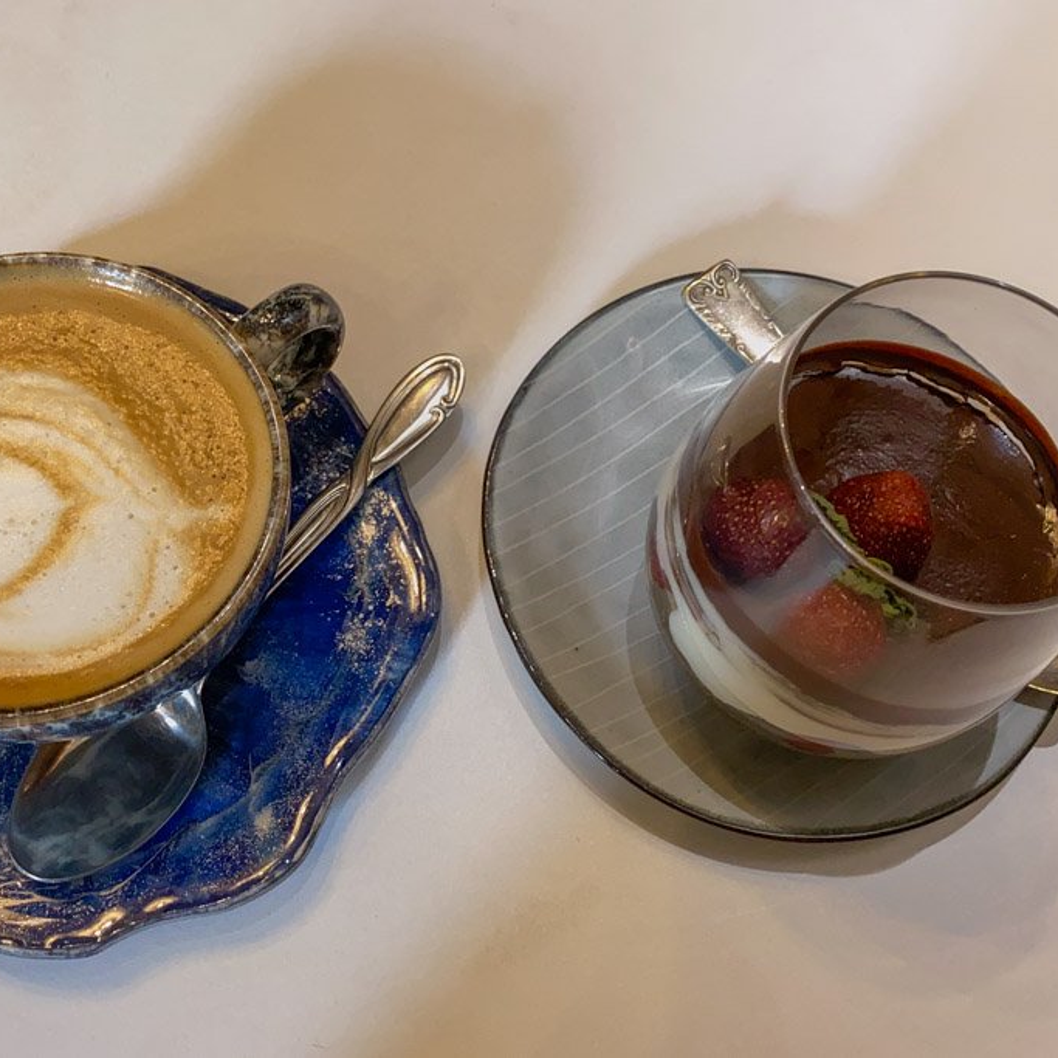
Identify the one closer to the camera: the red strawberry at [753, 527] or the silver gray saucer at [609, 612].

The red strawberry, by the look of it.

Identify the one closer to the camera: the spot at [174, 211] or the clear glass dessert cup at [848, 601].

The clear glass dessert cup at [848, 601], by the look of it.

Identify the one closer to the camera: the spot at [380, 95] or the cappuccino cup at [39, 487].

The cappuccino cup at [39, 487], by the look of it.

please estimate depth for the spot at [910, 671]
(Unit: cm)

I'd say 29.2 cm.

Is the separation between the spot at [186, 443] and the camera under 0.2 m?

No

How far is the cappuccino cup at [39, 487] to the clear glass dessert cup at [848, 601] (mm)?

Roughly 154 mm.

